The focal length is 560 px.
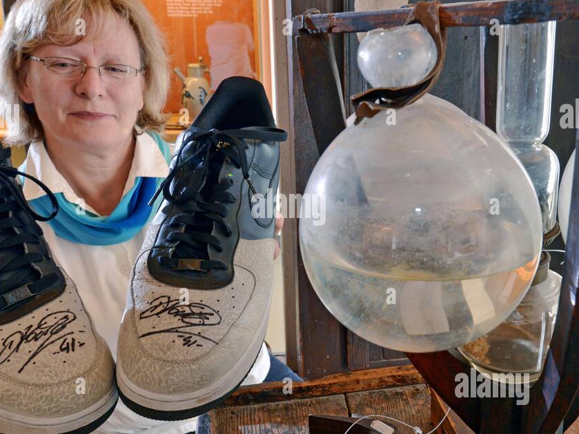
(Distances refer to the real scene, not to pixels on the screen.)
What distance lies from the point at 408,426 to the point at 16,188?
1.97ft

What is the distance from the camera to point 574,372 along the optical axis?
1.37 ft

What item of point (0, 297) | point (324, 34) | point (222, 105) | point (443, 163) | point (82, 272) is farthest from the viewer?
point (82, 272)

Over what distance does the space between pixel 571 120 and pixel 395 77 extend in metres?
0.70

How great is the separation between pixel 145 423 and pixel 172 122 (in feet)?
3.95

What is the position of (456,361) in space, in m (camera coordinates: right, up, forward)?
(0.15, -0.13, 0.52)

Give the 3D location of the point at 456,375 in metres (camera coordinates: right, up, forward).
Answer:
(0.15, -0.15, 0.52)

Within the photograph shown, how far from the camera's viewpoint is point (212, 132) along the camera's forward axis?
69 centimetres

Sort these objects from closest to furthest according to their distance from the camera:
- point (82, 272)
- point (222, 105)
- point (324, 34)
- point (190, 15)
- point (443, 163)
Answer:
point (443, 163) < point (324, 34) < point (222, 105) < point (82, 272) < point (190, 15)

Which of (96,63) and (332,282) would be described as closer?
(332,282)

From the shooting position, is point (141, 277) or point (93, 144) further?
point (93, 144)

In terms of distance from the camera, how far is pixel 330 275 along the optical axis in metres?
0.39

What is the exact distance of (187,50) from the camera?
1.92m

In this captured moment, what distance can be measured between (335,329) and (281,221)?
33 centimetres

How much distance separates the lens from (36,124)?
1012 mm

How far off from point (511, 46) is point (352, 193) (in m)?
0.29

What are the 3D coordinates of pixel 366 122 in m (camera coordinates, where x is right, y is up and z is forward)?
(0.05, 0.06, 0.37)

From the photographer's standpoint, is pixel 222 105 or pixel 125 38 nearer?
pixel 222 105

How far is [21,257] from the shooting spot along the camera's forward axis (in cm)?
63

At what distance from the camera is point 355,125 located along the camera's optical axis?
38 cm

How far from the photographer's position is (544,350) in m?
0.51

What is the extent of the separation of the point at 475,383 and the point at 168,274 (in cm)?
34

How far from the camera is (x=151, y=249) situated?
67cm
